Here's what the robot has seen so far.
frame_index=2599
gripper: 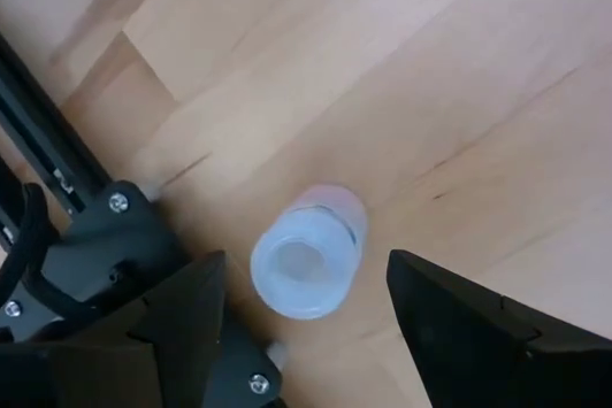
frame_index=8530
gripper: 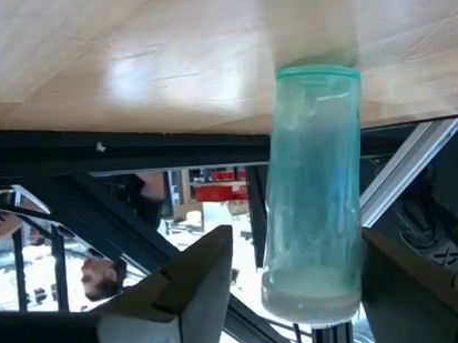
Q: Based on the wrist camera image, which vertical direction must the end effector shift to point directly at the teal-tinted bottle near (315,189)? Up.
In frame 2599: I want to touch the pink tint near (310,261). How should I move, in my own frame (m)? 0.002 meters to the right; 0.000 meters up; 0.004 meters forward.
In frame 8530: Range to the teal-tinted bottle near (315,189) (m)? 0.083 meters.
